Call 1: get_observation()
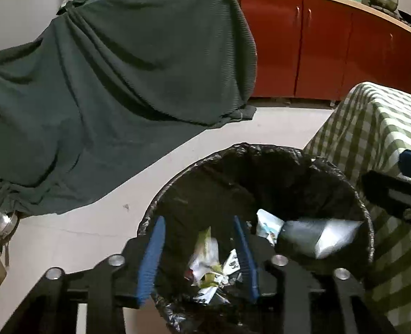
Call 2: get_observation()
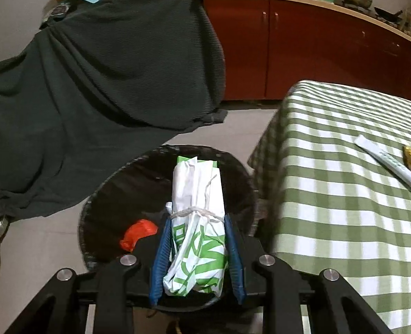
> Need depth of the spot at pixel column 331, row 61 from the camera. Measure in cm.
around 108.4 centimeters
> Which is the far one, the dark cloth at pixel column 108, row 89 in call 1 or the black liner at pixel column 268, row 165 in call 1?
the dark cloth
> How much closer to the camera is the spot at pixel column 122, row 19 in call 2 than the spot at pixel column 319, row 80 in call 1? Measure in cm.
22.5 centimeters
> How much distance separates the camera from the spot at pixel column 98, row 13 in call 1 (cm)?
around 82.6 centimeters
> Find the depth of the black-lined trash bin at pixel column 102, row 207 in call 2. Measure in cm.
around 27.9 centimeters
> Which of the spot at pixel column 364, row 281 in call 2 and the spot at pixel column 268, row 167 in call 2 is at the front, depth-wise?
the spot at pixel column 364, row 281 in call 2
